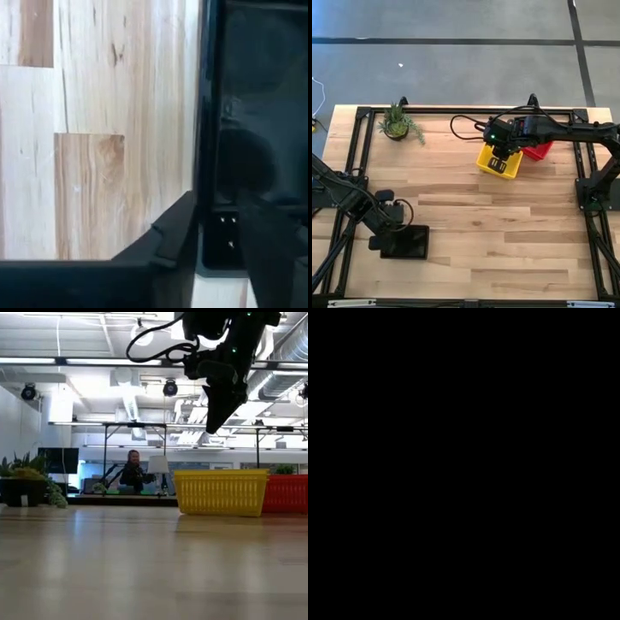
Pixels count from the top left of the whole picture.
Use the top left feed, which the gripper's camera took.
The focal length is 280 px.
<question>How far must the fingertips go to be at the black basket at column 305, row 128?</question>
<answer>roughly 99 mm</answer>
